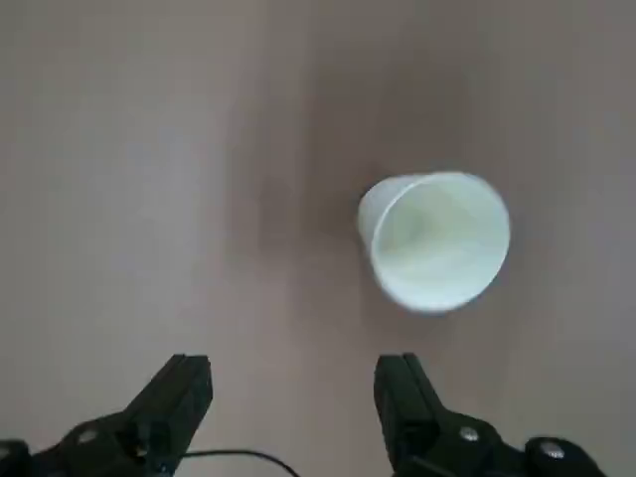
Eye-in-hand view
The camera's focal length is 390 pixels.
Prompt: Locate the white cup and estimate the distance from the camera (cm). (Use 'n/a' if it's out of view.)
Response: (435,242), 26.7 cm

